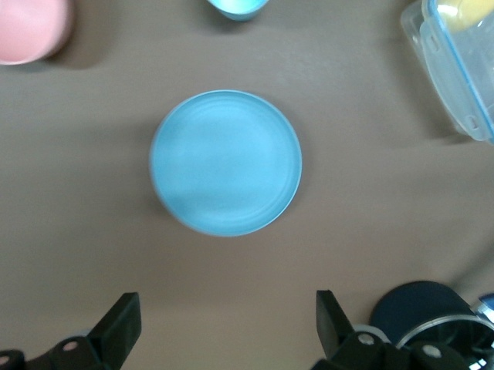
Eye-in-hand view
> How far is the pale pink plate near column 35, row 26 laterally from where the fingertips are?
left 24.5 centimetres
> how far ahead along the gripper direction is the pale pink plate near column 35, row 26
22.4 centimetres
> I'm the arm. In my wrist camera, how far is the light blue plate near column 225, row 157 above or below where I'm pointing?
up 7.0 centimetres
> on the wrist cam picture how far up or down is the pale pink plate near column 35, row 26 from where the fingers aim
up 22.9 centimetres
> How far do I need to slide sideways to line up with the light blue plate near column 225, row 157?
left 1.9 centimetres
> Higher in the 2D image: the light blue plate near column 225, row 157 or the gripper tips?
the light blue plate near column 225, row 157
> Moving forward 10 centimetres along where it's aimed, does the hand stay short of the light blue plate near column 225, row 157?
yes
